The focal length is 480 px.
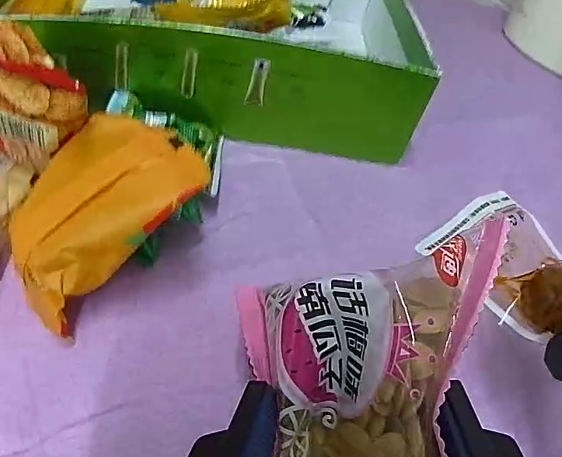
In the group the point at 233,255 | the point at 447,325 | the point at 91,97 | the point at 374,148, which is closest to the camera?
the point at 447,325

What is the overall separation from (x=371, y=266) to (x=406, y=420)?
0.444 feet

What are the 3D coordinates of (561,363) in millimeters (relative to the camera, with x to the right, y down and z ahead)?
(93, 45, 136)

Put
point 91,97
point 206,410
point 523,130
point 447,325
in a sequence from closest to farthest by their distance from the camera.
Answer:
point 447,325
point 206,410
point 91,97
point 523,130

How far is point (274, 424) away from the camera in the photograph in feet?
0.351

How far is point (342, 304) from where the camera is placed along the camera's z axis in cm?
10.9

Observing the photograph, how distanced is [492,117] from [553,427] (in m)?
0.258

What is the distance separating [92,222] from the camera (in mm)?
160

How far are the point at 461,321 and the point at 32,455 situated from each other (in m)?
0.153

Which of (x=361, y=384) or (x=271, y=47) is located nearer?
(x=361, y=384)

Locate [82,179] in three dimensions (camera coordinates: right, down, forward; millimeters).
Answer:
(-74, -19, 168)

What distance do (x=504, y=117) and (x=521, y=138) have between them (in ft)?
0.086

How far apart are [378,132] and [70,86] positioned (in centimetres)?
17.1

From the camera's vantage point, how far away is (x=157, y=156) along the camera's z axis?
169mm

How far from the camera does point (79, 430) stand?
15.4 centimetres

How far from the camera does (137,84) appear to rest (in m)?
0.240

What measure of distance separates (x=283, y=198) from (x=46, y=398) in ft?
0.494

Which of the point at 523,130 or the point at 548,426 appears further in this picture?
the point at 523,130

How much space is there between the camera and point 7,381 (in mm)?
159

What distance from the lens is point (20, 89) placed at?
0.159 metres

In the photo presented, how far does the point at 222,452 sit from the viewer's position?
8.9cm

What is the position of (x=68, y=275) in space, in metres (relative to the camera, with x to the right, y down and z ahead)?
(-0.078, 0.016, 0.161)

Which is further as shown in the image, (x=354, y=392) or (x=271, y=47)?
(x=271, y=47)
